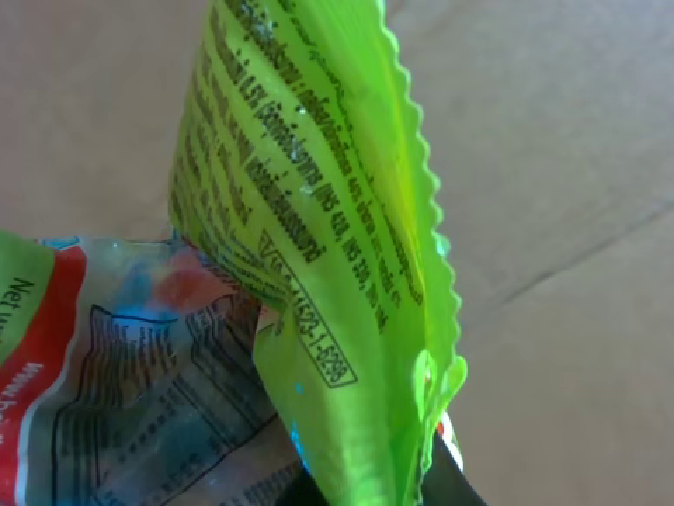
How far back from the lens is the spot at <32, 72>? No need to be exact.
around 9 inches
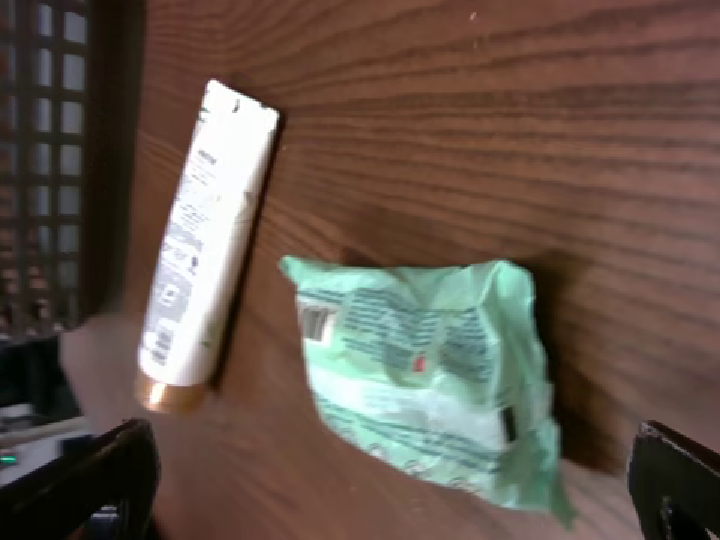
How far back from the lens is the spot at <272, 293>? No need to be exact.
around 11 inches
